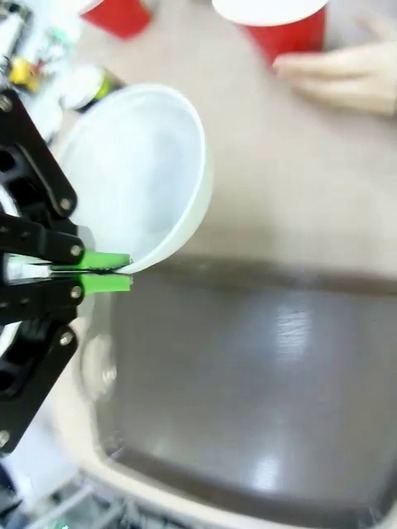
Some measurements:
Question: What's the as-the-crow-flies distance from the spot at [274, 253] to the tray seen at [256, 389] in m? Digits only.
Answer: 0.138

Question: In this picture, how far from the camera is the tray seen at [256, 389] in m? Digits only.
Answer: 0.283

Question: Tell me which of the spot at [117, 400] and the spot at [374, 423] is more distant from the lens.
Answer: spot at [117, 400]

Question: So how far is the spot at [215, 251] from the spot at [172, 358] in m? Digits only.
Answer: 0.129

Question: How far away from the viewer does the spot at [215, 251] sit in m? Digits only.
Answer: 0.303

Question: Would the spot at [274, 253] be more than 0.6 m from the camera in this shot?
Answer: No.

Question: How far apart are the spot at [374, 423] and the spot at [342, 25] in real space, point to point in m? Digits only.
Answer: 0.425

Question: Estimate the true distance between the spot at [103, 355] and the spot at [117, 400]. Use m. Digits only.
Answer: 0.065

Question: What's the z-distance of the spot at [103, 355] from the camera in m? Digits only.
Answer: 0.364

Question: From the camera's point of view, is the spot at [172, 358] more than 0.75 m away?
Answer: No.

